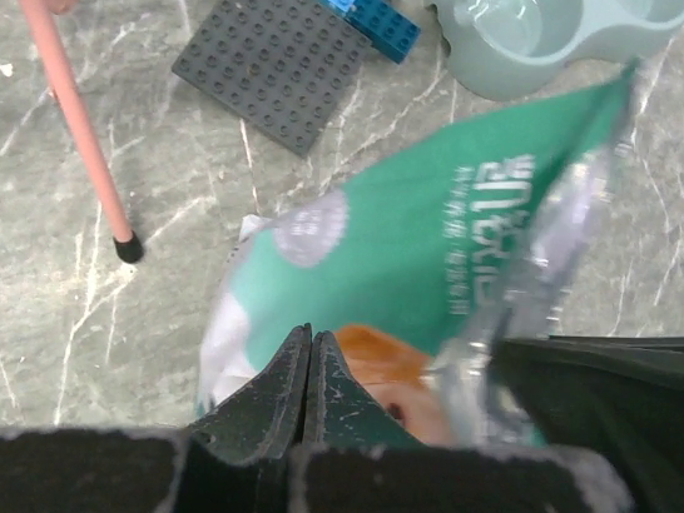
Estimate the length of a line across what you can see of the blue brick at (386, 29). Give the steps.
Physical span ≈ 6.4 cm
Opposite edges: (353, 4), (411, 48)
Span in the image = √((411 - 353)² + (48 - 4)²) = 73 px
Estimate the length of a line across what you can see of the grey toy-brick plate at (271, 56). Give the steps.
Physical span ≈ 12.9 cm
Opposite edges: (211, 12), (340, 98)
Span in the image = √((340 - 211)² + (98 - 12)²) = 155 px
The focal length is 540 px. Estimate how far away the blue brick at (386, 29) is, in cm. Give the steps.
Depth = focal length · physical span / span in the image = 540 · 6.4 / 73 = 47.3 cm
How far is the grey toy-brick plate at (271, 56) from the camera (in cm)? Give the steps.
Depth = focal length · physical span / span in the image = 540 · 12.9 / 155 = 44.9 cm
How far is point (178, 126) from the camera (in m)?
0.459
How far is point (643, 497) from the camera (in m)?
0.125
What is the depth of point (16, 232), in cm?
42.3
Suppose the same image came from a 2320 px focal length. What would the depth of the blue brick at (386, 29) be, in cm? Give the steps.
Depth = focal length · physical span / span in the image = 2320 · 6.4 / 73 = 203.4 cm
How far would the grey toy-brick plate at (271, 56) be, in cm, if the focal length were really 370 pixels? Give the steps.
Depth = focal length · physical span / span in the image = 370 · 12.9 / 155 = 30.8 cm
